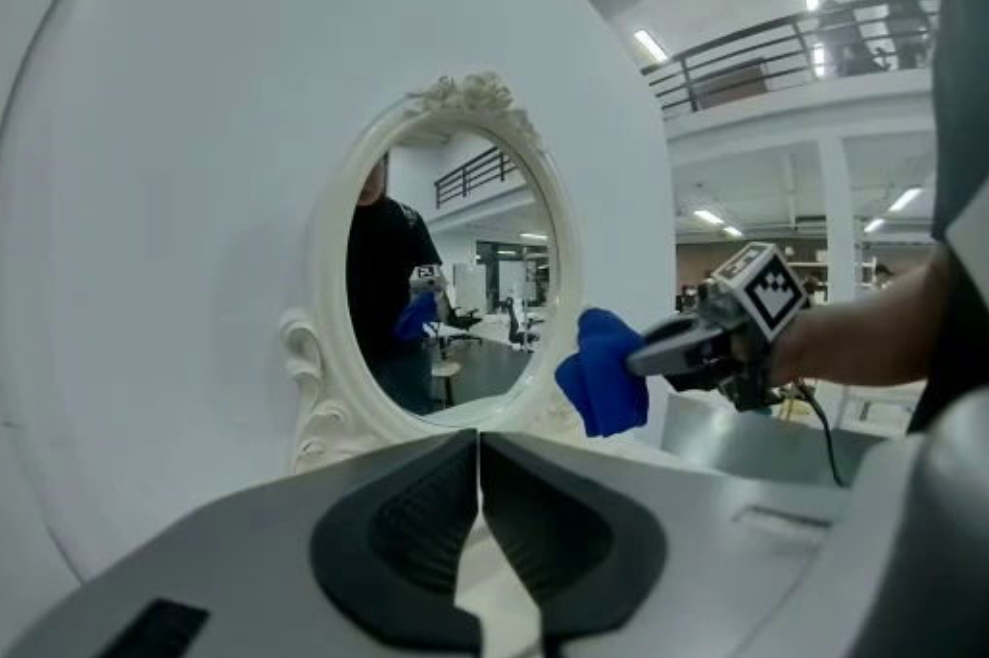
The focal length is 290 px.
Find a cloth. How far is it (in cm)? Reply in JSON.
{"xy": [605, 371], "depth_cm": 27.9}
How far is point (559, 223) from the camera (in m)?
0.632
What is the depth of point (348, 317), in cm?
38.5
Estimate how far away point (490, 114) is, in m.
0.502
